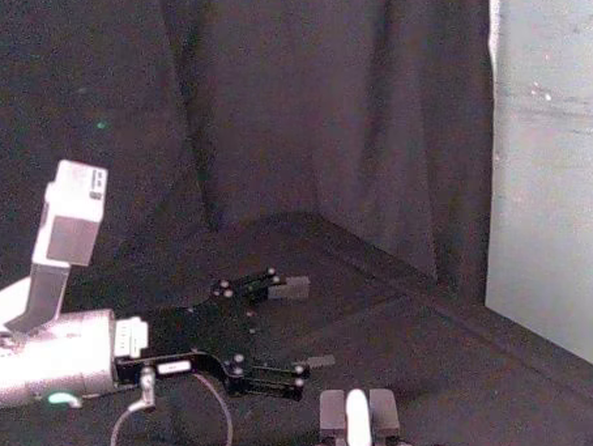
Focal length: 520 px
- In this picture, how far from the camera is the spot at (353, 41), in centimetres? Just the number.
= 79.4
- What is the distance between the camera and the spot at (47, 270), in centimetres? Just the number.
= 28.7
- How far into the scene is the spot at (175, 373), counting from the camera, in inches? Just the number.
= 14.6
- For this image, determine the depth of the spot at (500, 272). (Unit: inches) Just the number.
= 36.6
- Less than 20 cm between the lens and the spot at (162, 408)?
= No
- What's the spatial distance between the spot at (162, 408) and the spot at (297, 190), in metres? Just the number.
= 0.485
